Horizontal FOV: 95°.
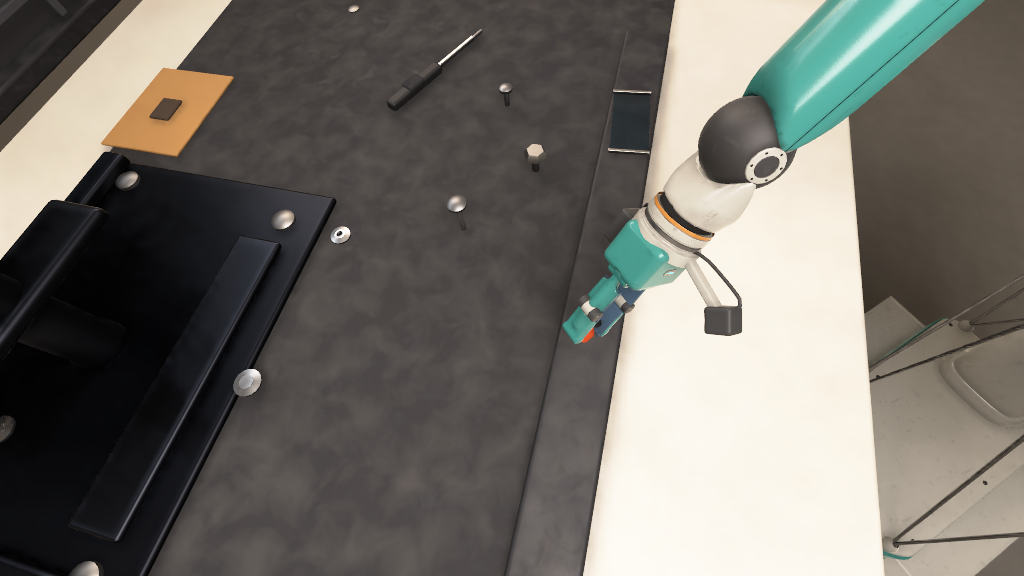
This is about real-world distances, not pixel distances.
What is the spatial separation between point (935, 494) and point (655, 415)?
0.817 meters

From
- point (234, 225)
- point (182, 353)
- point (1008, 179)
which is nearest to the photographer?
point (182, 353)

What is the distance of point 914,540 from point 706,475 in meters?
0.671

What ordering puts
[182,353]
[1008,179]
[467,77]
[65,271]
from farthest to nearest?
[1008,179] > [467,77] > [182,353] > [65,271]

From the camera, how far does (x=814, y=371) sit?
1.891 feet

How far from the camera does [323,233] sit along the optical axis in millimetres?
714

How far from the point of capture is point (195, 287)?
2.208ft

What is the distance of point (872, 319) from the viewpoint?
3.871 ft

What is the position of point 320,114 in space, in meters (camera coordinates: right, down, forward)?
(-0.339, -0.307, 0.832)

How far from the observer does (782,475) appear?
527 mm

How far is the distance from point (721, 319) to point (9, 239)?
106.5 centimetres

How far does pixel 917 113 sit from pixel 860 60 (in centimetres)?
187.8

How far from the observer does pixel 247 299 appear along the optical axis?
2.115 feet

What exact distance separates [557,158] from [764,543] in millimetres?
572

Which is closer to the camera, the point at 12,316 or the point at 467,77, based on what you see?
the point at 12,316

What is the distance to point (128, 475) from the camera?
54.8cm

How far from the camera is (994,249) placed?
1408 millimetres

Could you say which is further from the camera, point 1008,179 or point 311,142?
point 1008,179

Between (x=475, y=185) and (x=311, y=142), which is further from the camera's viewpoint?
(x=311, y=142)

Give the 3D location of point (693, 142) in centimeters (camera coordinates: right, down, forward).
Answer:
(29.0, -23.3, 75.2)

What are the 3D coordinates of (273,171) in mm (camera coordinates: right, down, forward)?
(-395, -193, 779)

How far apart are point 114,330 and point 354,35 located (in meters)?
0.667

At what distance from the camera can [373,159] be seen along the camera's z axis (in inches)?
30.51
